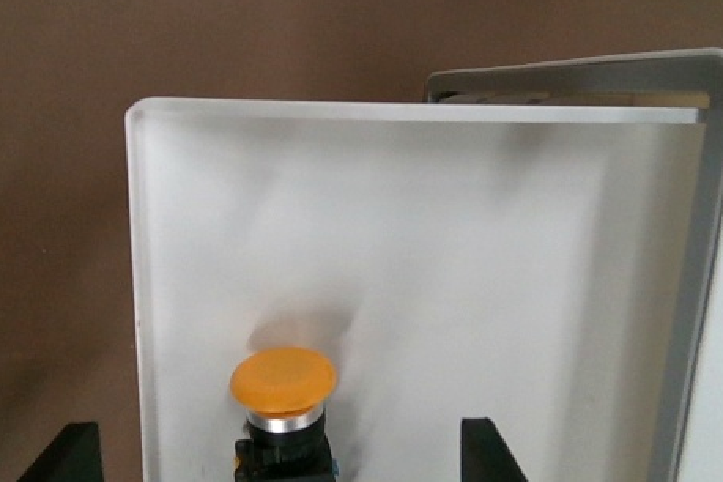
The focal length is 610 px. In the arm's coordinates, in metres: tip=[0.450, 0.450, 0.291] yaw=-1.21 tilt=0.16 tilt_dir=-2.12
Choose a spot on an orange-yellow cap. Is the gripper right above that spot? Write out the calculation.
Orange-yellow cap: pixel (281, 380)
Going straight down, the gripper lands at: (272, 315)
Error right in the image ≈ 0.001 m
Error up in the image ≈ -0.017 m
Image right, in the arm's axes = (cos(yaw), sin(yaw)) = (cos(-1.21), sin(-1.21)) = (0.353, -0.936)
Image up, in the arm's axes = (-sin(yaw), cos(yaw)) = (0.936, 0.353)
Move = error right × image right + error up × image up = 0.001 × (0.353, -0.936) + (-0.017) × (0.936, 0.353) = (-0.016, -0.007) m
Target = tip + move = (0.450, 0.450) + (-0.016, -0.007) = (0.434, 0.443) m
Distance to move = √((-0.016)² + (-0.007)²) = 0.017 m
Lined up (within 0.02 m)? 0.017 < 0.02, so yes
